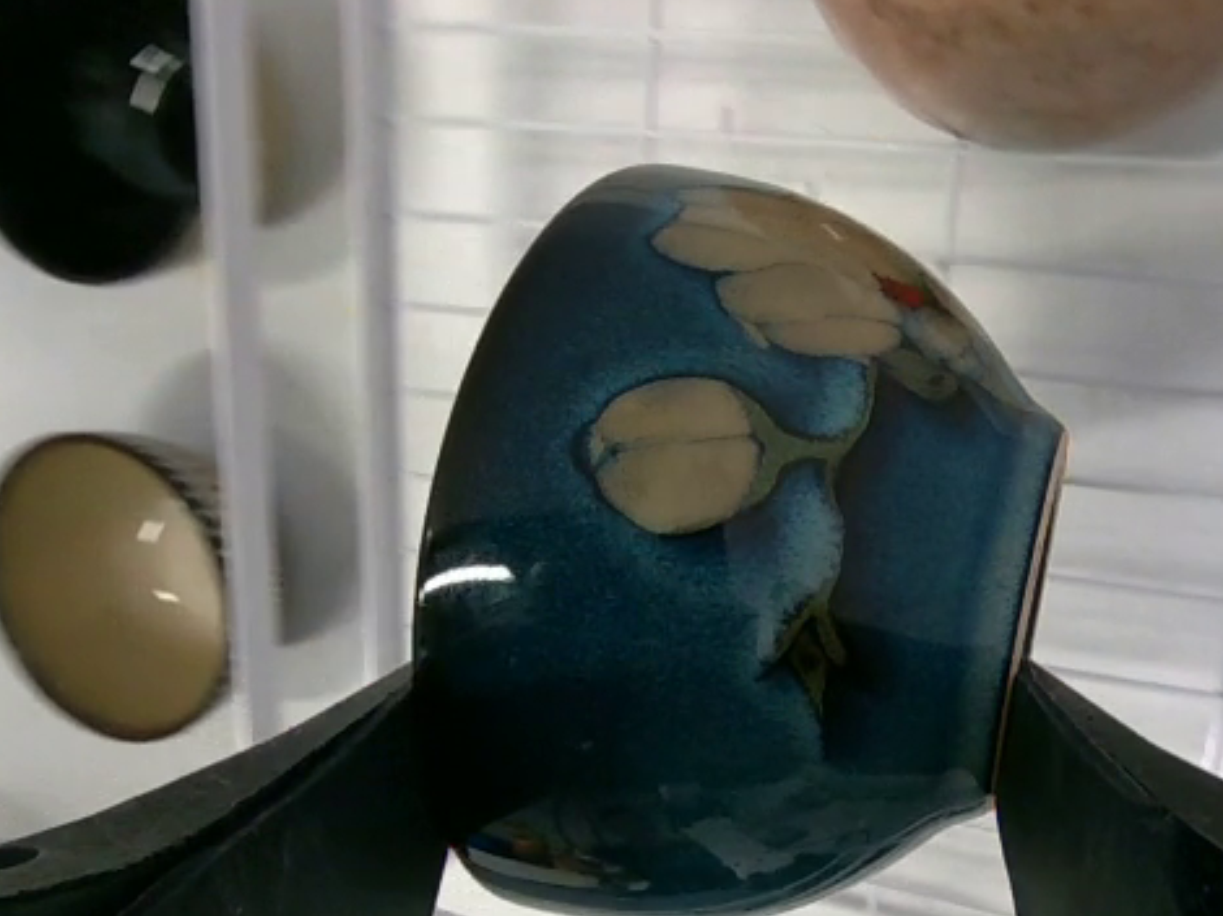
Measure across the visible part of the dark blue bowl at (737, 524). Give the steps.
Real span ≈ 7.6 cm
Opposite edges: (430, 500), (1032, 620)
Apparent span = √((1032 - 430)² + (620 - 500)²) = 614 px
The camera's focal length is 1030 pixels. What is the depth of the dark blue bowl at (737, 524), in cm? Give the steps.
Depth = focal length · real span / apparent span = 1030 · 7.6 / 614 = 12.7 cm
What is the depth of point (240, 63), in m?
0.35
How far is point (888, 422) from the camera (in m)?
0.12
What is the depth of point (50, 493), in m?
0.37
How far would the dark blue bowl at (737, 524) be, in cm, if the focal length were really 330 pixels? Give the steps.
Depth = focal length · real span / apparent span = 330 · 7.6 / 614 = 4.1 cm
